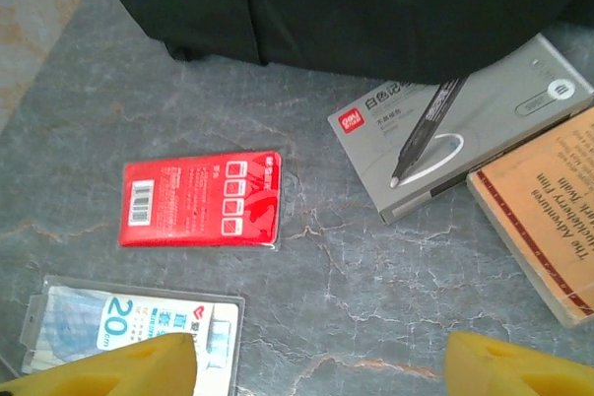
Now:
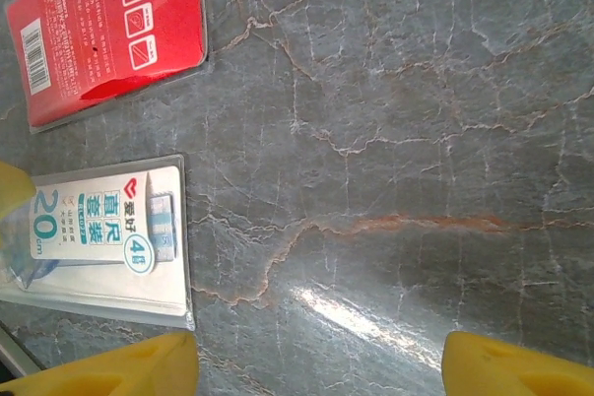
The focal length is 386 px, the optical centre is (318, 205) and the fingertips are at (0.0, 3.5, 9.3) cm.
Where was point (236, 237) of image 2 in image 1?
[277, 357]
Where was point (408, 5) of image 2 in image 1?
[398, 249]
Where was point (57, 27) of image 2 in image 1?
[167, 190]
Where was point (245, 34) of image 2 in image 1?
[302, 234]
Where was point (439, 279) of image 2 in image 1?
out of view
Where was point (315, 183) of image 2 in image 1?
[336, 333]
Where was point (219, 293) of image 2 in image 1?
[258, 393]
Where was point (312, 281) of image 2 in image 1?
[326, 393]
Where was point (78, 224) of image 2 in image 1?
[147, 329]
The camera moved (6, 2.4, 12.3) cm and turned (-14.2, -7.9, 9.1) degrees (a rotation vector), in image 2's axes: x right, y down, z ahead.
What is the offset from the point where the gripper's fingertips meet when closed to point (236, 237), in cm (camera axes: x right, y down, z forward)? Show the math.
Match in image 1: (277, 357)
Lens distortion: small
Without the rotation = (277, 357) rotated by (14.2, 7.9, -9.1) degrees = (347, 255)
Disparity in x = 347 - 236 = 111 px
Pixels from centre = 347 - 318 = 29 px
Depth = (focal length · move right - pixels from centre · move ahead) / disparity = (386 · 6 - 29 · 12.3) / 111 = (2316 - 356.7) / 111 = 1959.3 / 111 = 17.7 cm
Right of the camera = (x - centre x) · depth / focal length = (236 - 318) · 17.7 / 386 = -3.8 cm
Down from the camera = (y - centre y) · depth / focal length = (237 - 205) · 17.7 / 386 = 1.5 cm
From the fingertips = (right, down, depth) - fingertips = (-3.8, 1.5, 17.7) - (0.0, 3.5, 9.3) = (-3.8, -2.0, 8.4) cm
Would closing now pinch that exact spot? no
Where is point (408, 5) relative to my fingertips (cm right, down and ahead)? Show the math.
Match in image 1: (398, 249)
Lens distortion: small
Without the rotation = (398, 249) rotated by (14.2, 7.9, -9.1) degrees = (455, 135)
Disparity in y = 135 - 5 = 130 px
Pixels from centre = 135 - 205 = -70 px
Depth = (focal length · move down - pixels from centre · move ahead) / disparity = (386 · 2.4 - (-70) · 12.3) / 130 = (926.4 - (-861)) / 130 = 1787.4 / 130 = 13.7 cm
Right of the camera = (x - centre x) · depth / focal length = (408 - 318) · 13.7 / 386 = 3.2 cm
Down from the camera = (y - centre y) · depth / focal length = (5 - 205) · 13.7 / 386 = -7.1 cm
From the fingertips = (right, down, depth) - fingertips = (3.2, -7.1, 13.7) - (0.0, 3.5, 9.3) = (3.2, -10.6, 4.4) cm
Would closing now pinch that exact spot? no
